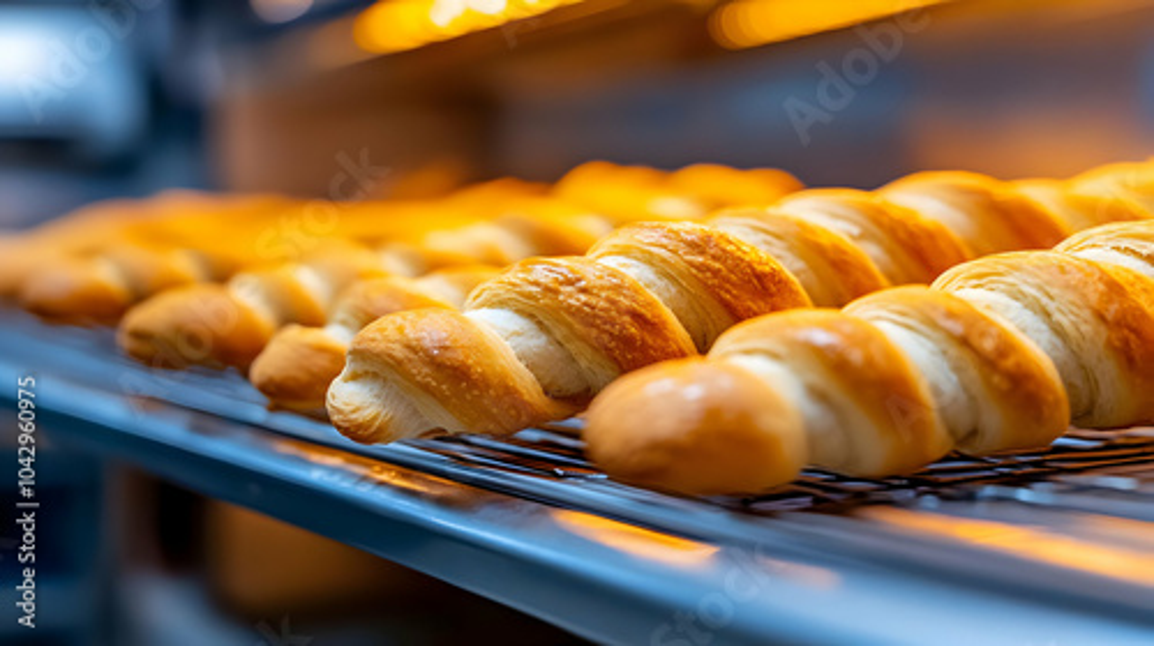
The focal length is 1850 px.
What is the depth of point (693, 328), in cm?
55.4
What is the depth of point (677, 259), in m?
0.55
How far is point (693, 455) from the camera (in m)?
0.44
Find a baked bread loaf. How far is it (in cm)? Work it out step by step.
Position in the image: (661, 305)
Edges: (328, 402), (1055, 215)
Apparent span = √((1055 − 328)² + (402 − 215)²) = 751 px
True span ≈ 22.0 cm
Depth = focal length × true span ÷ apparent span = 1850 × 22.0 ÷ 751 = 54.2 cm
